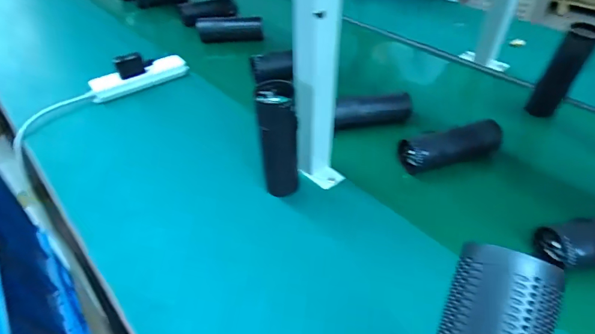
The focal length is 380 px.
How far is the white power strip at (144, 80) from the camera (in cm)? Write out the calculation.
Endpoints: (90, 92), (185, 62)
True size ≈ 20.8 cm
Apparent size = sqrt((185 - 90)^2 + (92 - 62)^2) = 100 px
Distance = focal length * true size / apparent size = 380 * 20.8 / 100 = 79.0 cm
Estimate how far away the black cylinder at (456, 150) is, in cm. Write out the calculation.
Endpoints: (398, 159), (502, 133)
True size ≈ 17.5 cm
Apparent size = sqrt((502 - 398)^2 + (159 - 133)^2) = 107 px
Distance = focal length * true size / apparent size = 380 * 17.5 / 107 = 62.1 cm
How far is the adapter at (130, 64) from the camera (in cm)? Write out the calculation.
Endpoints: (116, 70), (144, 61)
True size ≈ 6.0 cm
Apparent size = sqrt((144 - 116)^2 + (70 - 61)^2) = 29 px
Distance = focal length * true size / apparent size = 380 * 6.0 / 29 = 78.6 cm
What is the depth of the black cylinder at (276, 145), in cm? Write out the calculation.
Endpoints: (272, 80), (284, 197)
True size ≈ 16.1 cm
Apparent size = sqrt((284 - 272)^2 + (197 - 80)^2) = 118 px
Distance = focal length * true size / apparent size = 380 * 16.1 / 118 = 51.8 cm
